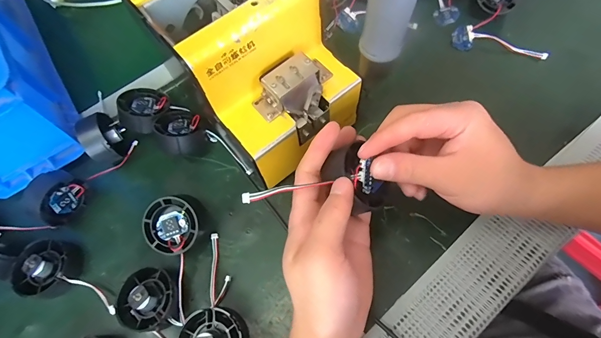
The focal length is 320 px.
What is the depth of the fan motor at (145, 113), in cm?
36.9
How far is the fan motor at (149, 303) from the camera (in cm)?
28.8
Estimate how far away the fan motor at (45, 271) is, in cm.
31.2
